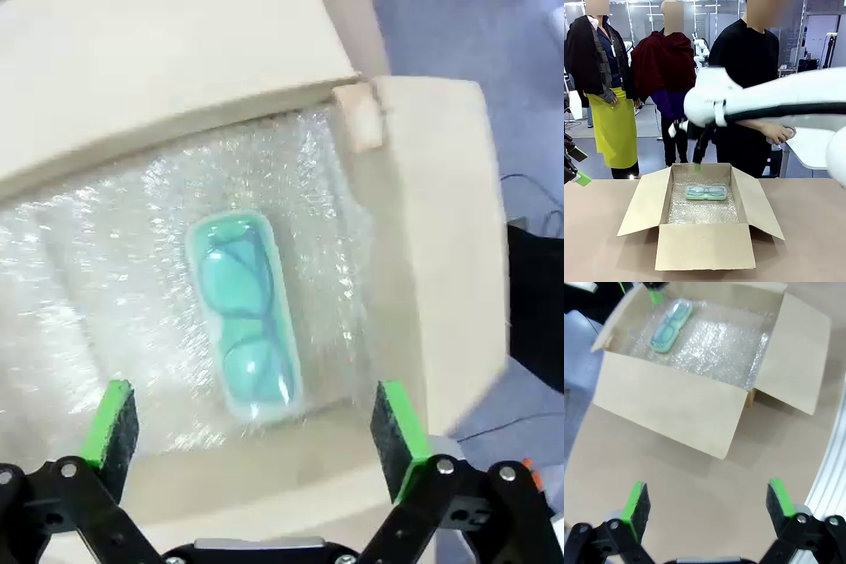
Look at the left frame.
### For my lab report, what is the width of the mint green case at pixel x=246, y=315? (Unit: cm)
5.0 cm

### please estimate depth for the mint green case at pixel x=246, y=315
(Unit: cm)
29.0 cm

